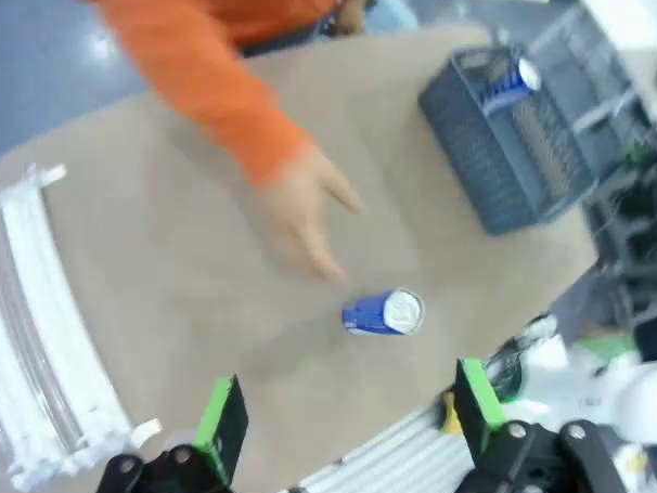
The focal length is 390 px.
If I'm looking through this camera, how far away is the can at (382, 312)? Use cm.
41.5 cm
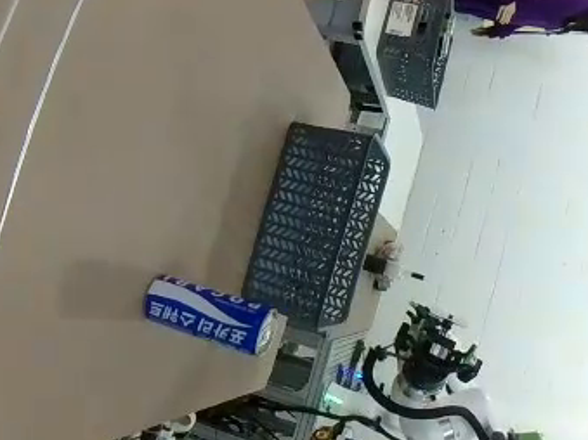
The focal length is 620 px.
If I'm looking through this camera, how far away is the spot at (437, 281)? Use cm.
384.9 cm
